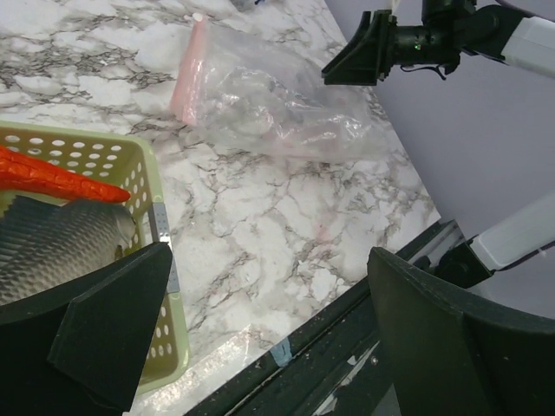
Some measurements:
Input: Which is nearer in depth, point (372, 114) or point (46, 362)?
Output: point (46, 362)
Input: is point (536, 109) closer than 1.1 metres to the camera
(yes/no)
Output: yes
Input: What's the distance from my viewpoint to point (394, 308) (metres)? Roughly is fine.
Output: approx. 0.11 metres
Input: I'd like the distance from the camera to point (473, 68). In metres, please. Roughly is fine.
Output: approx. 0.73 metres
